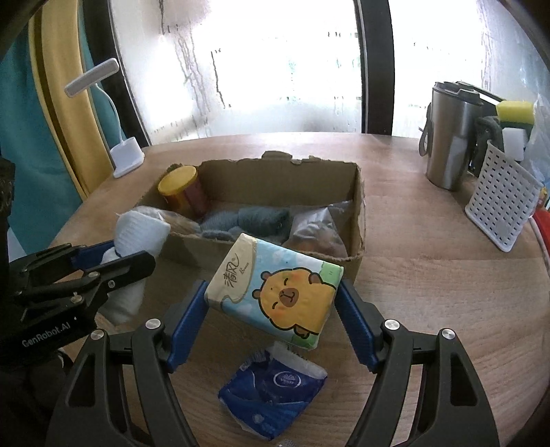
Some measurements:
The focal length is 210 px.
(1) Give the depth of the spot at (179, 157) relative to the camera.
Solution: 0.471 meters.
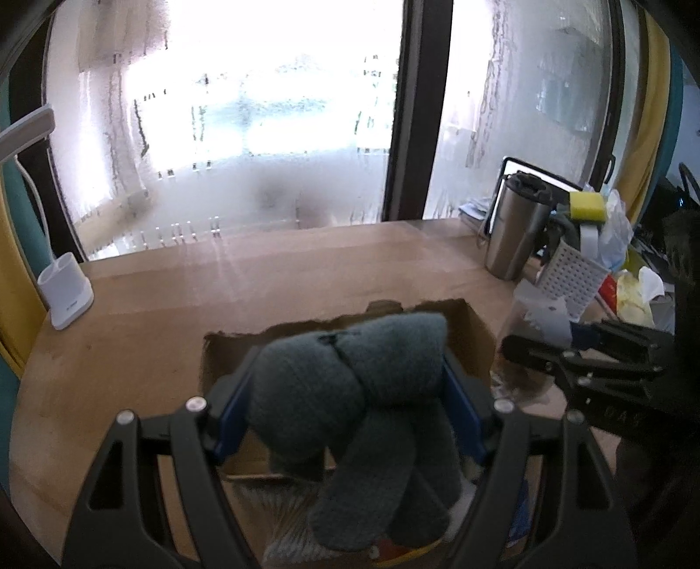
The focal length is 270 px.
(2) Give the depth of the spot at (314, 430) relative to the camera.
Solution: 0.080 meters.
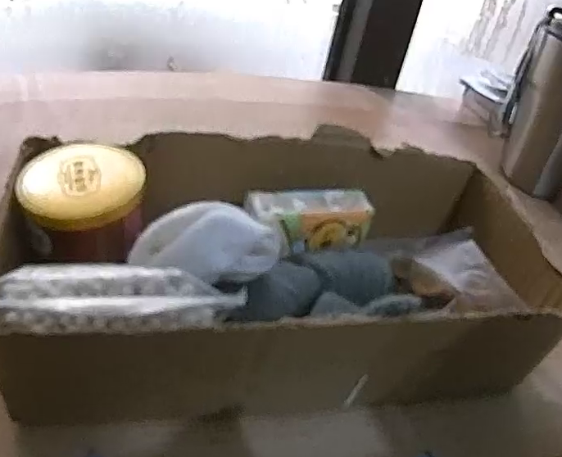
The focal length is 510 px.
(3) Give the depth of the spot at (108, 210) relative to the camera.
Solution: 0.190 meters.
